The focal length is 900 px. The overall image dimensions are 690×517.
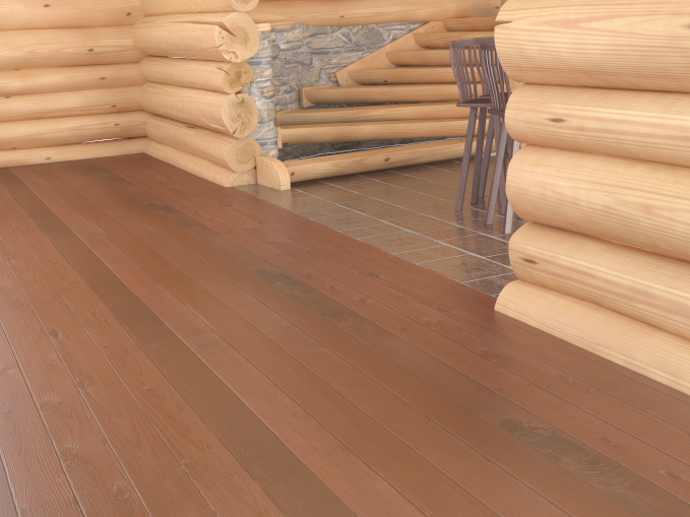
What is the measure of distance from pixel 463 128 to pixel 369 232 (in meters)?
3.48

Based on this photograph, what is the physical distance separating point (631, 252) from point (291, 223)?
343 cm

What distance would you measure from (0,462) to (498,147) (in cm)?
433

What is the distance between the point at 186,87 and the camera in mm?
9873

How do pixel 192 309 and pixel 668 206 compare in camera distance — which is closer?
pixel 668 206

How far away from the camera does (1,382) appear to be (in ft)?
13.5

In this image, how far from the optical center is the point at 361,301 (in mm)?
5083

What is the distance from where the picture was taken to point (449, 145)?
9.47m

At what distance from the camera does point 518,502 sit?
293 centimetres

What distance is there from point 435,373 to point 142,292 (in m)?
2.18

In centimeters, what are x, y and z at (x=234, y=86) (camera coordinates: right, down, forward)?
(-105, -162, 856)

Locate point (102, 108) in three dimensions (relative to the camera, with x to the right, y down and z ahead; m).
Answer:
(-2.98, -1.85, 11.09)

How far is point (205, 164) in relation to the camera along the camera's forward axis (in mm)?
9408

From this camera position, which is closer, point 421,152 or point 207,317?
point 207,317

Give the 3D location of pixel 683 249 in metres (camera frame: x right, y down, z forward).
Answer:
(1.39, -0.04, 3.71)

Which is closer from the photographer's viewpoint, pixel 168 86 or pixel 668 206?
pixel 668 206

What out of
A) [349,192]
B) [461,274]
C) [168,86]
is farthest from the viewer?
[168,86]

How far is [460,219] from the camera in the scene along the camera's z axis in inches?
274

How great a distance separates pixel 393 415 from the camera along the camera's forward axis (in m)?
3.61

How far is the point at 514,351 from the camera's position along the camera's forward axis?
4.23 metres

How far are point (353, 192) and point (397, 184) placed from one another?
0.53 metres

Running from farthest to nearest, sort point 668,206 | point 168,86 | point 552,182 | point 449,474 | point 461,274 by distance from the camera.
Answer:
point 168,86 → point 461,274 → point 552,182 → point 668,206 → point 449,474

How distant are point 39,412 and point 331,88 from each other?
698 centimetres
